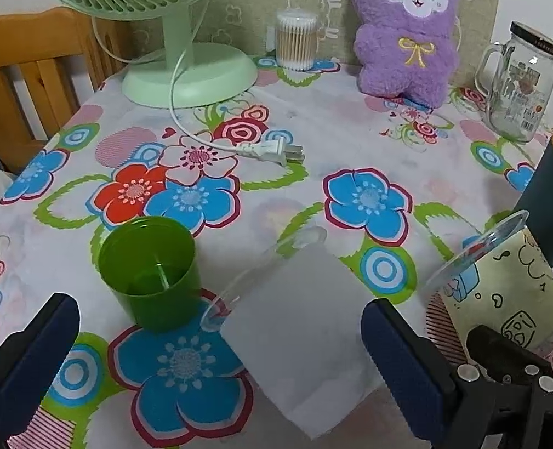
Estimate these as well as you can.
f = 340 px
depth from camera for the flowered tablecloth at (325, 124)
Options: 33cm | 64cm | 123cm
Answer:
33cm
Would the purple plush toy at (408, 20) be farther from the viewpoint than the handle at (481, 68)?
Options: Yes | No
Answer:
No
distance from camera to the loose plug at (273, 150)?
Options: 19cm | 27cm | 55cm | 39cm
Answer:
27cm
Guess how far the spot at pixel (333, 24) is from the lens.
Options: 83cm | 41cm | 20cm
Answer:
41cm
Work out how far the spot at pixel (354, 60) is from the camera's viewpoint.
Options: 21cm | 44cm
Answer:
44cm
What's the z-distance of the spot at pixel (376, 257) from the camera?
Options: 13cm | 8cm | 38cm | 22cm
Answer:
22cm
